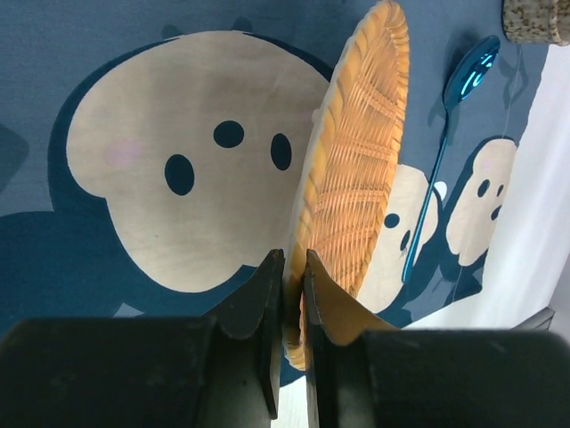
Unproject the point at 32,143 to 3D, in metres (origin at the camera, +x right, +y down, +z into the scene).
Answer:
(-0.097, -0.027, 0.130)

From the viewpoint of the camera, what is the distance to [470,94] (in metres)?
0.281

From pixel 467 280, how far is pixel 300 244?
0.358 m

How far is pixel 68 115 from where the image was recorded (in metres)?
0.134

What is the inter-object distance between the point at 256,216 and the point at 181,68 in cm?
8.6

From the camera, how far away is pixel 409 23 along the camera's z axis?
21.6 centimetres

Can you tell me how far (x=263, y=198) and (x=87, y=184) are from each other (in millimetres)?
88

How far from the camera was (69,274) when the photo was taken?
153 mm

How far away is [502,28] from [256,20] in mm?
227

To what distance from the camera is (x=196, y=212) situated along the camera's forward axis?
178 mm

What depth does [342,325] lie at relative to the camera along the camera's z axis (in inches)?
2.91

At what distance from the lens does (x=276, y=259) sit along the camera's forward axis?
0.131 metres

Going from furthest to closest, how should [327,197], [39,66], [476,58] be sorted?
[476,58] > [327,197] > [39,66]

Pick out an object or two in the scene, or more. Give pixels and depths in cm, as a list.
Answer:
- plate (356, 170): 21.1 cm

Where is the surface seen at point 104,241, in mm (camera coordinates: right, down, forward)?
(-84, 12, 157)

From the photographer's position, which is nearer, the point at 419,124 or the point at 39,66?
the point at 39,66

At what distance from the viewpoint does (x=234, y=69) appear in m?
0.164

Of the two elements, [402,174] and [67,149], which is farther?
[402,174]
